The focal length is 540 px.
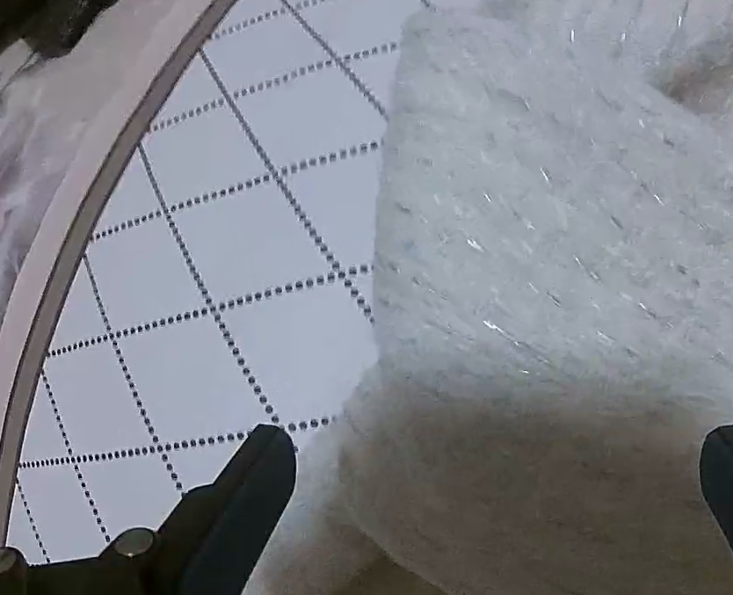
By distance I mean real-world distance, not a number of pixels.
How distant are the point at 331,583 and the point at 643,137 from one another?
7.59 inches

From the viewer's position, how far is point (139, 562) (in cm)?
7.1

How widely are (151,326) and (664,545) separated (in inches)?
8.77

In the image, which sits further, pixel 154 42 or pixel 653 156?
pixel 154 42

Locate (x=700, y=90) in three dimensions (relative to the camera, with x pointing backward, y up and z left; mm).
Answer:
(-168, 82, -126)

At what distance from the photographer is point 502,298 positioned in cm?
17.8

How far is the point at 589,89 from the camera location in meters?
0.166

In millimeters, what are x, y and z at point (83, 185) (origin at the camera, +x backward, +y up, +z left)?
(-282, 62, 171)

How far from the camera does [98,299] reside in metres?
0.252

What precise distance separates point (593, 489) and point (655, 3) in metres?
0.177

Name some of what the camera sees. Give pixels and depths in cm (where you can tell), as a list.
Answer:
- large fluffy white garment (648, 253)
- quilted bedspread (210, 224): 24.1 cm

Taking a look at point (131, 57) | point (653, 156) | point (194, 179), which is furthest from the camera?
point (131, 57)

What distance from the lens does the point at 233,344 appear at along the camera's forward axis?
219mm

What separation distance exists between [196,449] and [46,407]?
0.107 meters

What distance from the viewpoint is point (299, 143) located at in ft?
0.781

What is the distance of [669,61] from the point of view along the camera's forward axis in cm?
16.1

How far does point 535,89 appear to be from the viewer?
172 mm

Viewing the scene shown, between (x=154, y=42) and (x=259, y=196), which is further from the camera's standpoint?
(x=154, y=42)
